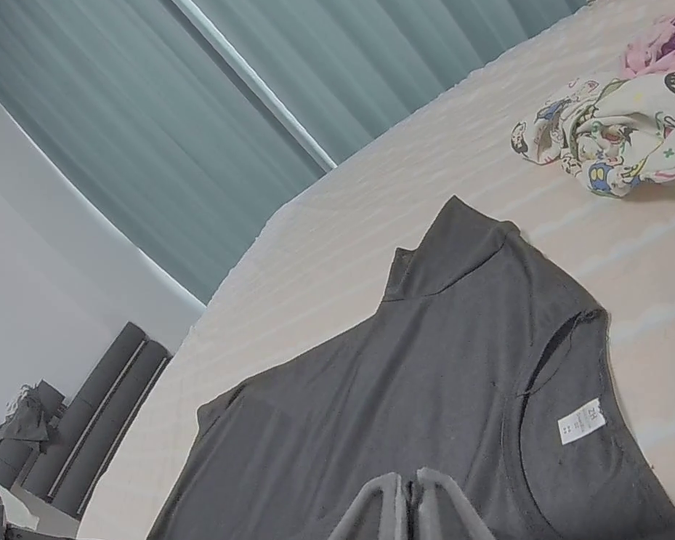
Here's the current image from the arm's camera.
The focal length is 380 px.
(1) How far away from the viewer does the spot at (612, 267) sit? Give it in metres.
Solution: 0.252 m from the camera.
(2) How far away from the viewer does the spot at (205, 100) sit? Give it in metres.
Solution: 1.847 m from the camera.
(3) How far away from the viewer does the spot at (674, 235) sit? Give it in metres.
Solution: 0.221 m from the camera.
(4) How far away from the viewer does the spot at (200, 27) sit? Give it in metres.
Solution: 1.598 m from the camera.
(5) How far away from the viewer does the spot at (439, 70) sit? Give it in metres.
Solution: 1.468 m from the camera.
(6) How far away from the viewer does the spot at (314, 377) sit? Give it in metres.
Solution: 0.456 m from the camera.
